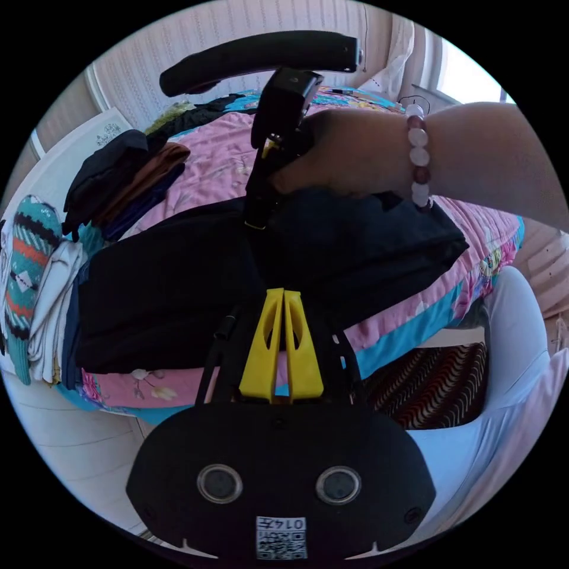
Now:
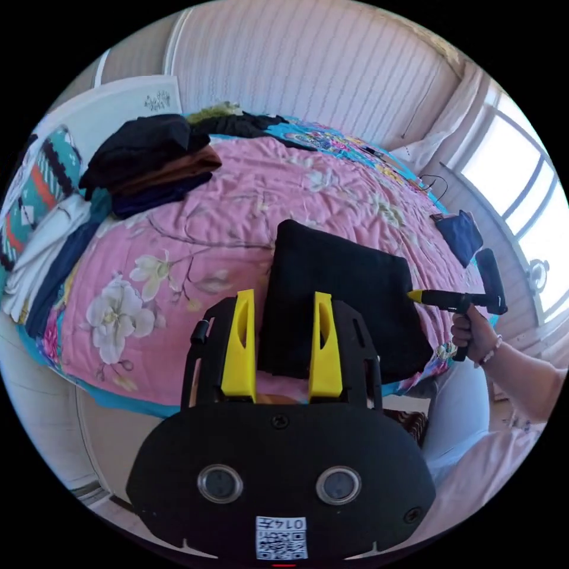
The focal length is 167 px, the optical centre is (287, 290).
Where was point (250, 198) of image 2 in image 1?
[229, 167]
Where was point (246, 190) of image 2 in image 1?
[223, 162]
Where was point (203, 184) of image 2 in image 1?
[179, 176]
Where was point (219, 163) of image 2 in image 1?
[187, 152]
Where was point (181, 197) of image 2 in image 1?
[163, 196]
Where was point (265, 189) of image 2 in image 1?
[241, 154]
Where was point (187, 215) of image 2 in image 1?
[173, 208]
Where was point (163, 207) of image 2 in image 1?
[149, 212]
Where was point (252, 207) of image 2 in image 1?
[234, 174]
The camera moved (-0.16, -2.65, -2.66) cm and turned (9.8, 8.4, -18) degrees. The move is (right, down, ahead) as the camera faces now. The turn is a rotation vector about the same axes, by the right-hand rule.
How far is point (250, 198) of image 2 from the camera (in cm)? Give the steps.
In image 1: (229, 167)
Lens distortion: too large to triangulate
Depth by eye ≈ 31.1 cm
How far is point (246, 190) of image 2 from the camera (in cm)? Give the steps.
In image 1: (223, 162)
Lens distortion: too large to triangulate
Depth by eye ≈ 32.2 cm
